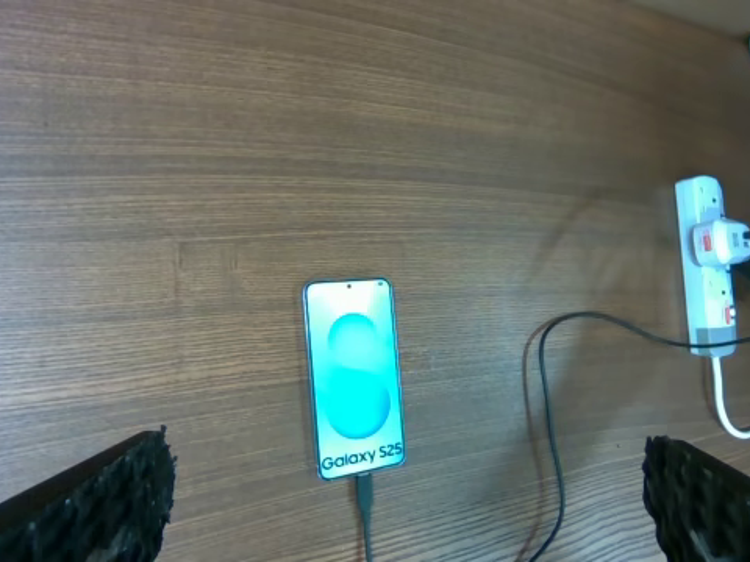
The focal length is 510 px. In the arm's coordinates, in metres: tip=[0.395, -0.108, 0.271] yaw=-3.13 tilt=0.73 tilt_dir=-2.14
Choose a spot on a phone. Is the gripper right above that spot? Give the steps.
Phone: at (352, 358)
Spot straight below the gripper: (232, 381)
Error right in the image ~ 0.084 m
Error up in the image ~ 0.017 m
Image right, in the arm's axes = (cos(yaw), sin(yaw)) = (cos(-3.13), sin(-3.13)) = (-1.000, -0.012)
Image up, in the arm's axes = (-sin(yaw), cos(yaw)) = (0.012, -1.000)
Move = error right * image right + error up * image up = 0.084 * (-1.000, -0.012) + 0.017 * (0.012, -1.000) = (-0.084, -0.018) m
Target = tip + move = (0.395, -0.108) + (-0.084, -0.018) = (0.311, -0.126) m
Length of the move = sqrt((-0.084)**2 + (-0.018)**2) = 0.086 m
Lined up (within 0.02 m)? 0.086 >= 0.02, so no
